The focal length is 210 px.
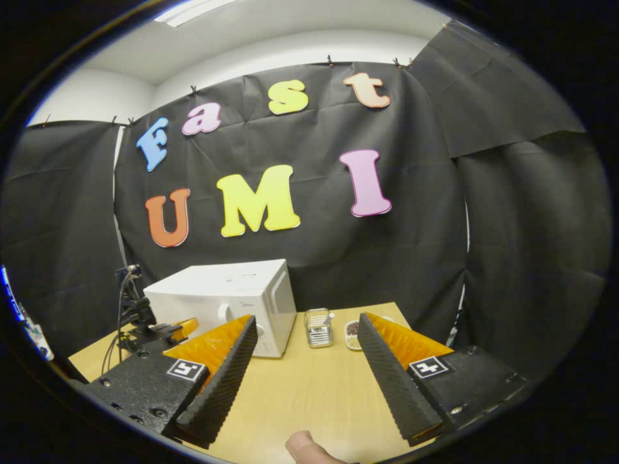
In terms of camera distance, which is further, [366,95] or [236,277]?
[366,95]

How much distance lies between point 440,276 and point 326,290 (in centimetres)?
52.4

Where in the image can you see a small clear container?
(319, 327)

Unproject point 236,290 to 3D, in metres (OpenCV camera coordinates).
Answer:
(-0.173, 0.159, 0.452)

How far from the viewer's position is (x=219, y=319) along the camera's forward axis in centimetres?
42.2

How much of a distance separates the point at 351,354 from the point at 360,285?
0.401 meters

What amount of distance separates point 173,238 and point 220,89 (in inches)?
37.05

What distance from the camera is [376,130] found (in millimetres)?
772

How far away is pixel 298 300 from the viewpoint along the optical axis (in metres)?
0.850

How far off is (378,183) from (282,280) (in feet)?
1.841

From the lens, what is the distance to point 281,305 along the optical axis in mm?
562

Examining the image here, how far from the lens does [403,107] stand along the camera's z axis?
0.738m

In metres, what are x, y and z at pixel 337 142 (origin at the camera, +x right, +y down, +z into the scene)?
(0.122, -0.429, 0.799)

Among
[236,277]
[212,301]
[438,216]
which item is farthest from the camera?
[438,216]

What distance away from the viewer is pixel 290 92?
0.798m

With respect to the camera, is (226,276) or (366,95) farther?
(366,95)

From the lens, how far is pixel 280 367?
0.428 meters

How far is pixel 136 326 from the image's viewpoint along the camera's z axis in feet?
0.828
